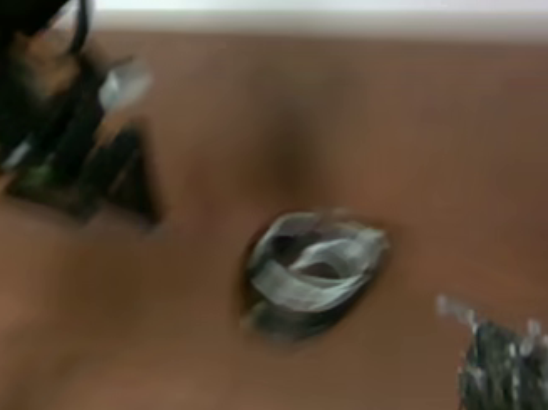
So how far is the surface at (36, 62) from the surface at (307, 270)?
It comes to 32.9 cm.

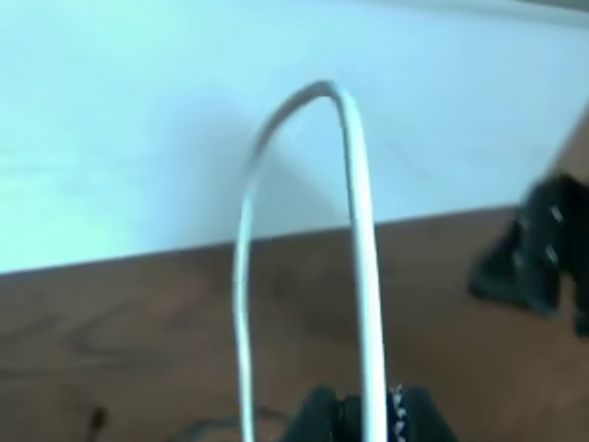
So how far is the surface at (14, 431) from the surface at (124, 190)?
It comes to 25.0 cm.

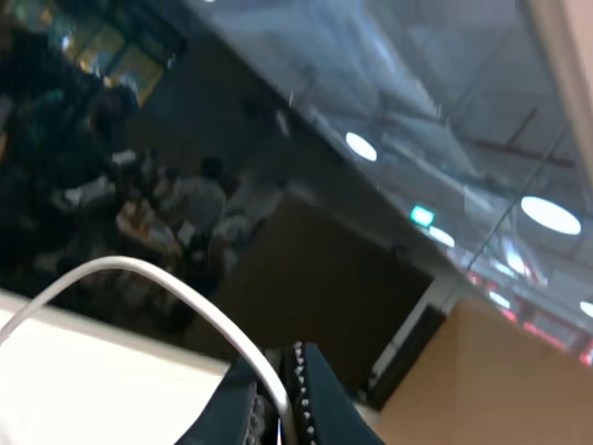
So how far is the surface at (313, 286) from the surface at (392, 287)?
It comes to 22.2 cm.

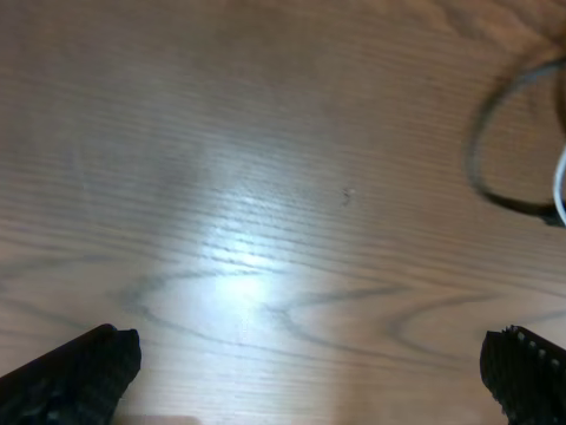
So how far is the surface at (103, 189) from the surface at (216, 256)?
It comes to 8.3 cm.

